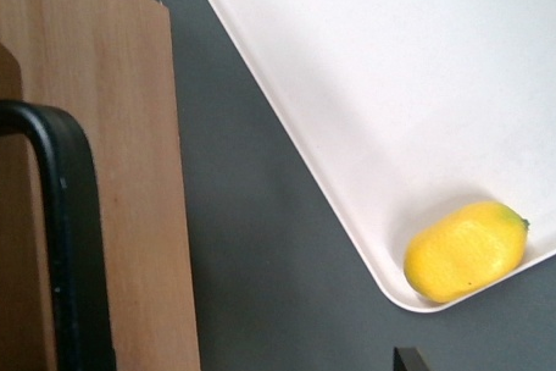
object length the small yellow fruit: 8 cm.
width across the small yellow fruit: 5 cm.
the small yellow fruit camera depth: 29 cm.
